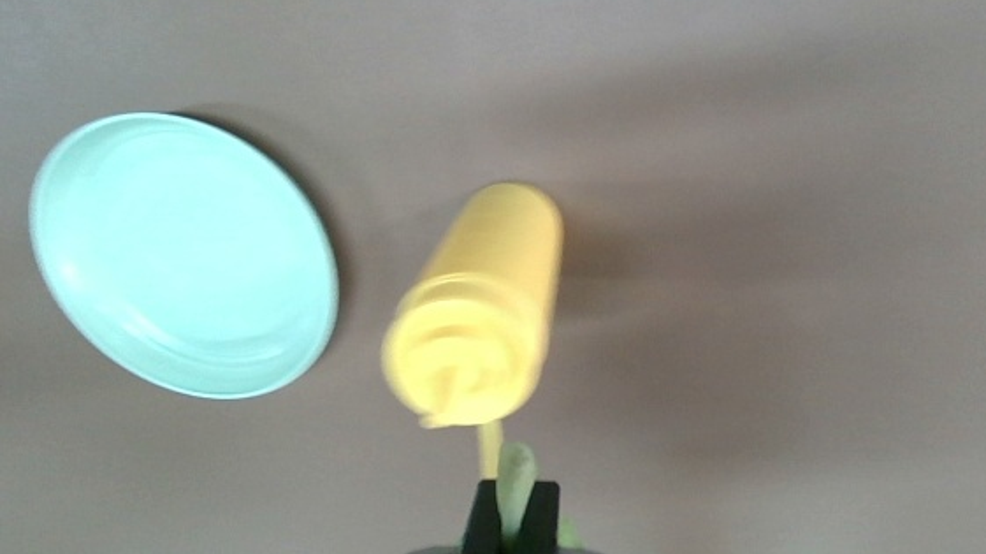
If the camera pans right, does the mint-green plate at x=187, y=255 leave the frame later or earlier than whatever is at the centre right now?
earlier
Pulling a blind down over this picture from the top, which disappears first: the yellow mustard bottle at x=475, y=319 or the green lettuce leaf?
the yellow mustard bottle
